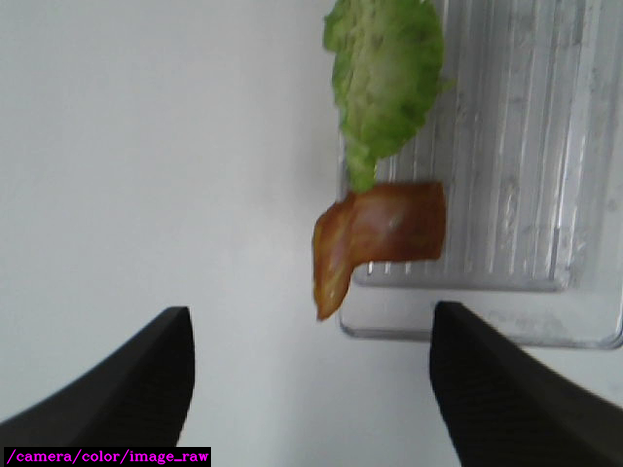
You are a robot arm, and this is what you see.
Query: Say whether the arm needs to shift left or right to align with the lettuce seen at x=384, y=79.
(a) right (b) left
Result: (a) right
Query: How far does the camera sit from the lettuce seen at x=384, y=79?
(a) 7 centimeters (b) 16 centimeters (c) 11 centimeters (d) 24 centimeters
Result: (d) 24 centimeters
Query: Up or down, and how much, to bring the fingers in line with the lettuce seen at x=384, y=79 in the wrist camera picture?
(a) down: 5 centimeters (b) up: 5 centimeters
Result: (b) up: 5 centimeters
